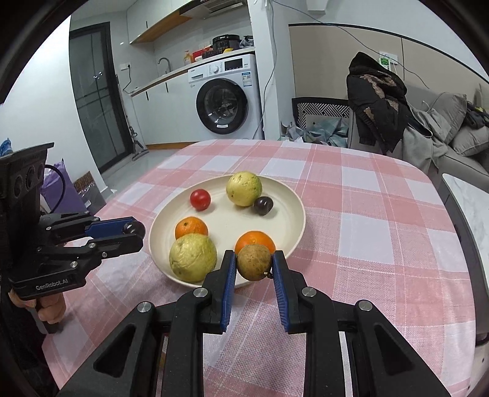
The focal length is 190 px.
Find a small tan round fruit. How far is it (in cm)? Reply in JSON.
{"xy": [253, 265], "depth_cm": 11.1}
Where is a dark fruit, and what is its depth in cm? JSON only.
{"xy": [263, 204], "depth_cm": 24.1}
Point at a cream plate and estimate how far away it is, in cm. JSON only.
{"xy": [226, 221], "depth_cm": 25.1}
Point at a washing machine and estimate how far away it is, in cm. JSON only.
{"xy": [225, 86], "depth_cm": 115.0}
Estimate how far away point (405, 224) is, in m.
0.202
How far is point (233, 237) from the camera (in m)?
0.227
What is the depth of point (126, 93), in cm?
161.3
